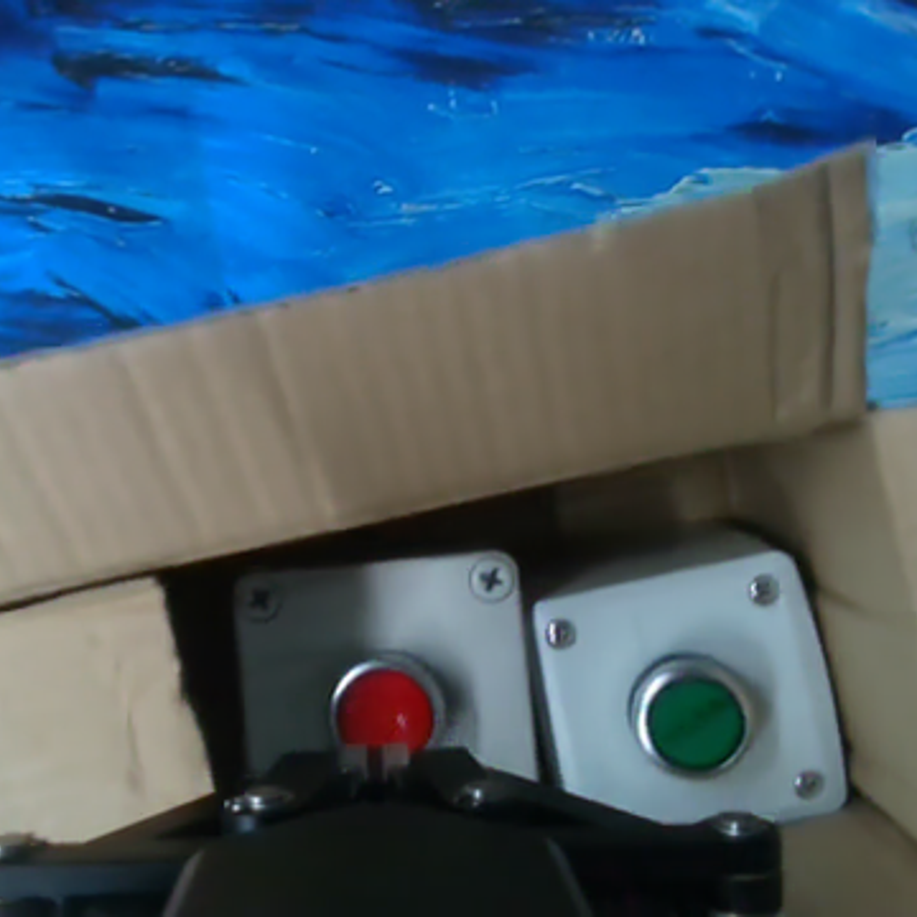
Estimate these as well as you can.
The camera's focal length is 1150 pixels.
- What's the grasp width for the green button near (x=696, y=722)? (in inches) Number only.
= 0.9
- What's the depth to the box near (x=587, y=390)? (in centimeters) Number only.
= 22.6
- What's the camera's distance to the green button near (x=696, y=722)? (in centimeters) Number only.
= 28.9
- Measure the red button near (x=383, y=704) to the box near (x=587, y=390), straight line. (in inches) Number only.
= 4.0
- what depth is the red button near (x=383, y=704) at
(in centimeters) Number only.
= 28.2
